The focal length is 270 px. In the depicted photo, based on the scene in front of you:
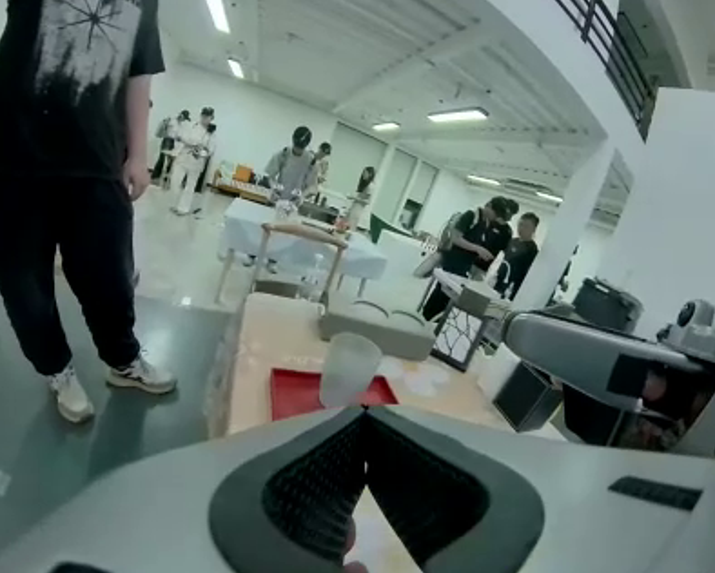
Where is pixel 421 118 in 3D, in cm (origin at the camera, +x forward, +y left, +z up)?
(419.4, -110.9, 290.0)

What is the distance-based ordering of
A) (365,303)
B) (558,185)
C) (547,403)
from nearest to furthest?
(547,403) < (365,303) < (558,185)

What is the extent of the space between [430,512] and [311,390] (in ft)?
1.130

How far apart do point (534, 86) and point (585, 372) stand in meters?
3.274

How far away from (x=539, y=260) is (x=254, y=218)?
2597mm

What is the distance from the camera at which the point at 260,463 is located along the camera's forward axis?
6.6 centimetres

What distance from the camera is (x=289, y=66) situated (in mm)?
3599

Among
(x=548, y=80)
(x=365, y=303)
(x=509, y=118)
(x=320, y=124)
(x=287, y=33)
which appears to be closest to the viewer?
(x=365, y=303)

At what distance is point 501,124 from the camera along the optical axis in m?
3.334

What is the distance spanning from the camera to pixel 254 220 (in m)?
1.855

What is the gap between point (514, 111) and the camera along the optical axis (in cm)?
277.6

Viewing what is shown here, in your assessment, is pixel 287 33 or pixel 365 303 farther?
pixel 287 33

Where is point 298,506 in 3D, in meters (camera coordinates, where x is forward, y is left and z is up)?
(0.067, 0.017, -0.064)

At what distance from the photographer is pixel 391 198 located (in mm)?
4892

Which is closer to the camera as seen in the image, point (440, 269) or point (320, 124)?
point (440, 269)

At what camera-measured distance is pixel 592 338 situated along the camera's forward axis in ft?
0.325

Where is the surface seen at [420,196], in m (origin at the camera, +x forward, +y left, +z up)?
(4.911, -1.176, 1.688)

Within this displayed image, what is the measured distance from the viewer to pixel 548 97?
2105mm

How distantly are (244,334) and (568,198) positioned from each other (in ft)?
9.855

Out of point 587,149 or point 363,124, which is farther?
point 363,124

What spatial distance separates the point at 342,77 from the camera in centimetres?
359.4

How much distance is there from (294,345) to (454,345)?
37.0 cm

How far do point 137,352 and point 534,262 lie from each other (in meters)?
3.063
